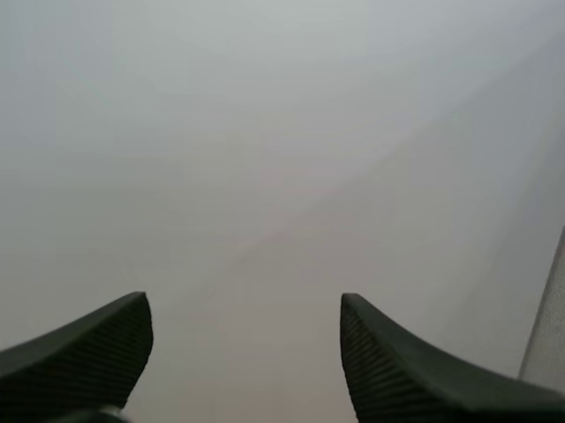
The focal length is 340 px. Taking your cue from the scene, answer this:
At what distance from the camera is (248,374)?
43.1 cm

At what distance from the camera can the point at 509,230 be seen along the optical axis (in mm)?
419

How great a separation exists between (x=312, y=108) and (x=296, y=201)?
9.7cm

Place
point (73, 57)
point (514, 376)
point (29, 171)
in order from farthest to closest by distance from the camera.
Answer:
point (514, 376), point (29, 171), point (73, 57)

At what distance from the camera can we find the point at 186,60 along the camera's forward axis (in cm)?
30.1

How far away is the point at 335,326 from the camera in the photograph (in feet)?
1.396

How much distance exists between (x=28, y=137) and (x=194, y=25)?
18.0 cm

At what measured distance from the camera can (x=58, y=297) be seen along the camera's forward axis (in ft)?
1.207

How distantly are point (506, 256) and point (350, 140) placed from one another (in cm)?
26.1

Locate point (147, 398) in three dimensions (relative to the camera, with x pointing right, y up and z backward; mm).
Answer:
(-171, -231, -424)

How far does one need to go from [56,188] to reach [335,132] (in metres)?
0.280

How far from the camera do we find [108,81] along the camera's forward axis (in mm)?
298

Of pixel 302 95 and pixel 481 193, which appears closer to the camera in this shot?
pixel 302 95

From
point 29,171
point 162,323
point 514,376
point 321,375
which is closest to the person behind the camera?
point 29,171

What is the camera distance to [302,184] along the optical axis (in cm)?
36.3

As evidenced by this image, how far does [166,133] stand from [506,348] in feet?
1.702

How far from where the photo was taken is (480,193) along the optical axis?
0.397 m

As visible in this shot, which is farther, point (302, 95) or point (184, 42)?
point (302, 95)

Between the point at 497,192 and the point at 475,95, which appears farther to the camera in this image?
the point at 497,192

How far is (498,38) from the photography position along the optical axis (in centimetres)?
33.8

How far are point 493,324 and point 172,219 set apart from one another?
0.437m

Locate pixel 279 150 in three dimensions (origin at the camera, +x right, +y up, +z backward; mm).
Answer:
(-5, 65, -345)

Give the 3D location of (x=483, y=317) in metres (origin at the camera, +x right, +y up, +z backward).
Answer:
(0.265, -0.137, -0.452)
